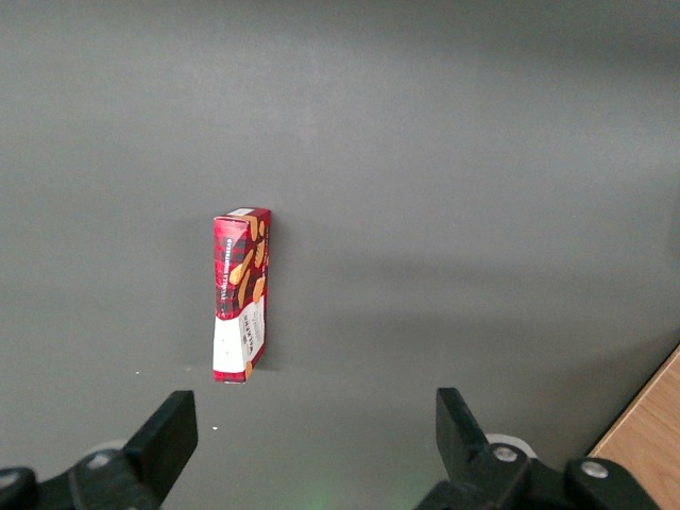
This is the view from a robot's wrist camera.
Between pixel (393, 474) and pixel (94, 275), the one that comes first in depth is pixel (94, 275).
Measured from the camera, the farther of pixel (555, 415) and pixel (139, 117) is pixel (555, 415).
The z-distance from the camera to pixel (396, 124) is 49.9 cm.
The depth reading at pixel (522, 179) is 51.5 cm.
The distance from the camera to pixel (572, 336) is 57.0 cm.
